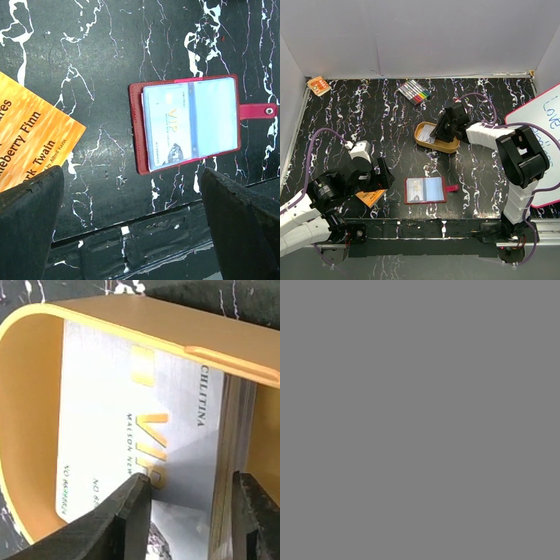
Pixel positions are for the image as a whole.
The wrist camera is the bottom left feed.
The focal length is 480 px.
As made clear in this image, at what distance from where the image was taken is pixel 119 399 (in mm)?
150

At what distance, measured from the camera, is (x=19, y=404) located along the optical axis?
0.582 ft

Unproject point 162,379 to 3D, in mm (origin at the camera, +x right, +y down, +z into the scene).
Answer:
(7, -11, 135)

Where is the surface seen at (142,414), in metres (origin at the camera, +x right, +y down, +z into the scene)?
(0.001, -0.002, 0.145)

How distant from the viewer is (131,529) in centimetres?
11.5

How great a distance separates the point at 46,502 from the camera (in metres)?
0.194

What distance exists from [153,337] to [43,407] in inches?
3.03

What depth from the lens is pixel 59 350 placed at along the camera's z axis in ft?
0.556

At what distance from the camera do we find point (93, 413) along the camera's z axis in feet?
0.527

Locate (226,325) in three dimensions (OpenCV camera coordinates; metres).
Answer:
(0.024, -0.026, 0.131)

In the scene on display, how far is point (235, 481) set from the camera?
0.140 metres

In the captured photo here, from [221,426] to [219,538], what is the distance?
1.71 inches

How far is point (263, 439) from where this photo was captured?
151mm

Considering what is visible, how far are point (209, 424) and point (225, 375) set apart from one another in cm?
1.4

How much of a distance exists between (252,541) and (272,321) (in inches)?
2.93

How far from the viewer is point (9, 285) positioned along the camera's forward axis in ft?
0.726

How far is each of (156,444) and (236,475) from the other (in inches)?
1.02
